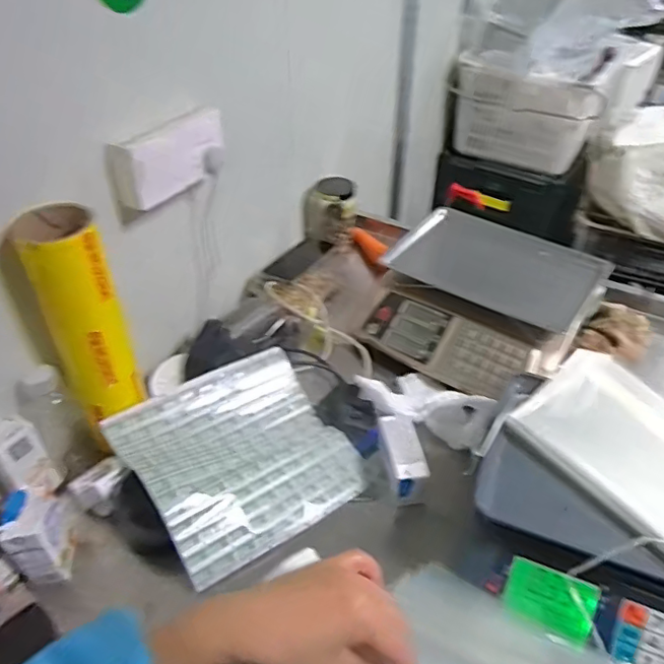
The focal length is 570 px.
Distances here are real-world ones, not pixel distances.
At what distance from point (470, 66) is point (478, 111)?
126 millimetres

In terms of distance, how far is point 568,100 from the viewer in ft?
5.174

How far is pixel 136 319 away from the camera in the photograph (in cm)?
90.2

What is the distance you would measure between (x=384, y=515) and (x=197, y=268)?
0.497 m

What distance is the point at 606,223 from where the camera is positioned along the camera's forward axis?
1.685 meters

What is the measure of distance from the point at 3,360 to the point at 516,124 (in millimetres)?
1496

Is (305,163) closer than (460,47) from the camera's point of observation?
Yes

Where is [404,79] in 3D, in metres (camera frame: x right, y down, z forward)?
(0.183, -0.635, 1.446)

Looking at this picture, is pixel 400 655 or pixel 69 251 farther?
pixel 69 251

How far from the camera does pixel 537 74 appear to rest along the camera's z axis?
1.532 meters

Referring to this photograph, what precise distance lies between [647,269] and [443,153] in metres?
0.703

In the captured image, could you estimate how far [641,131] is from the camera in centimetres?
172.3

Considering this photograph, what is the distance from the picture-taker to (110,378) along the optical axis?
744 mm

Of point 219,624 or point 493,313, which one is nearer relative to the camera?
point 219,624

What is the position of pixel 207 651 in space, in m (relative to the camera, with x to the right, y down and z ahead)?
(-0.070, 0.180, 0.324)

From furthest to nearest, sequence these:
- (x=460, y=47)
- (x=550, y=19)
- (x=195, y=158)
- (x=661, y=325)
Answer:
(x=460, y=47) → (x=550, y=19) → (x=661, y=325) → (x=195, y=158)

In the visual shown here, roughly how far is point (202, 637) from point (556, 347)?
73.5 centimetres

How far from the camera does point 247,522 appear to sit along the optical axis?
0.710 metres

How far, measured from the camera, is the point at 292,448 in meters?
0.807

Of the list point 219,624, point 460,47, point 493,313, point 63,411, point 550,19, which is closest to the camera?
point 219,624

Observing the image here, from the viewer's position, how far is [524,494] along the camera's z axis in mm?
637

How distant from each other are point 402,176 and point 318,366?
90.2cm

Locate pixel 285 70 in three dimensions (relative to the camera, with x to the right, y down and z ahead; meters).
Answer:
(-0.079, -0.448, 0.986)
